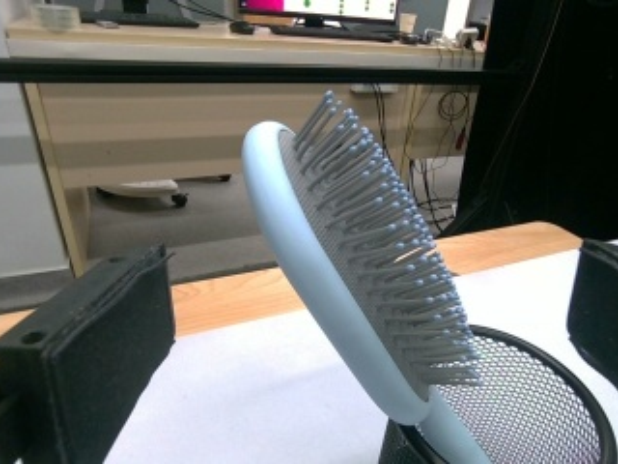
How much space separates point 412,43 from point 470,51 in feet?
0.683

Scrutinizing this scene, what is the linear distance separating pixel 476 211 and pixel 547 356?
131.1cm

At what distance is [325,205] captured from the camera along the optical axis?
4.49 inches

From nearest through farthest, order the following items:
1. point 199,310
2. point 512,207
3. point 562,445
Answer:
point 562,445, point 199,310, point 512,207

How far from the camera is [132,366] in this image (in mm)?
77

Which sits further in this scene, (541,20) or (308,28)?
(308,28)

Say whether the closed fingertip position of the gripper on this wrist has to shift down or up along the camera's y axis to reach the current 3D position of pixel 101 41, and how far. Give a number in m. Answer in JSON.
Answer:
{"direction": "up", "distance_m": 0.478}

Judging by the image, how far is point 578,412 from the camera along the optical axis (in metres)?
0.174

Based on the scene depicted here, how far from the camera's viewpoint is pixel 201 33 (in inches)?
48.65

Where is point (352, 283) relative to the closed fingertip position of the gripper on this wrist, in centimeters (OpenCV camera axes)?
(-0.2, 0.7, 0.4)

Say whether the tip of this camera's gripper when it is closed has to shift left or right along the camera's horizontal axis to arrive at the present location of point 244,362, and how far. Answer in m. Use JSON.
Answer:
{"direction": "left", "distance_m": 0.062}

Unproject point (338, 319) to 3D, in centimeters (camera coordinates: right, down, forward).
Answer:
(0.8, 2.4, 11.6)

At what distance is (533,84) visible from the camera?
1.202m

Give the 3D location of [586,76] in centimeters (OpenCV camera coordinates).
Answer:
(85.0, -47.7, 123.9)

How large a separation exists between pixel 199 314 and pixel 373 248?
0.297 m

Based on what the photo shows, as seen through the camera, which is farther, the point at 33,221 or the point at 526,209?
the point at 526,209

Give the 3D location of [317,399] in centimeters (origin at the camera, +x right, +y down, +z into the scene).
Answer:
(0.6, 11.3, 28.4)

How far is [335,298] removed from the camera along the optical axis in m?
0.114

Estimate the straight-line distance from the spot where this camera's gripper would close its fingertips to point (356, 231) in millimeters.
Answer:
8

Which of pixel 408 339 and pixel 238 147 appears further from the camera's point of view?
pixel 238 147

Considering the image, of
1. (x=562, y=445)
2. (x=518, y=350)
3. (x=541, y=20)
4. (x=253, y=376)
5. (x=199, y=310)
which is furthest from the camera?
(x=541, y=20)

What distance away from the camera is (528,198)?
1.407m

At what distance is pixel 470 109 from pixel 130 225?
1.418m

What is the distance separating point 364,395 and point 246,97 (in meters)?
1.158

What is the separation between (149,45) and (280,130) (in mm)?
1137

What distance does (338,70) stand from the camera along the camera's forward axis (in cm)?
102.4

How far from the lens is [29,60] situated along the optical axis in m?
0.809
